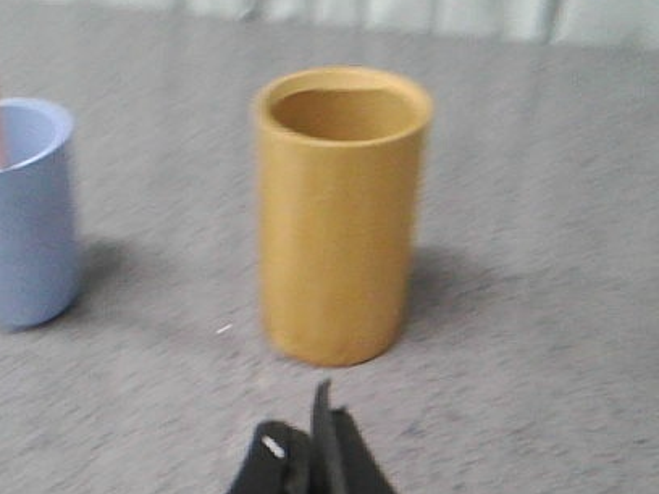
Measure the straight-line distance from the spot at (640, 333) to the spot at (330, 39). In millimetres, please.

approx 437 millimetres

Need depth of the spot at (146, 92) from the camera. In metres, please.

It's roughly 0.671 metres from the lens.

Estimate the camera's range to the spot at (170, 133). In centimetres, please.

Depth: 61.8 centimetres.

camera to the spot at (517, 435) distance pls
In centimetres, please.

It's about 37.9 centimetres away.

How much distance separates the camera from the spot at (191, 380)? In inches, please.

The depth is 15.9 inches.

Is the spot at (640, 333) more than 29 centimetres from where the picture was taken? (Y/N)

Y

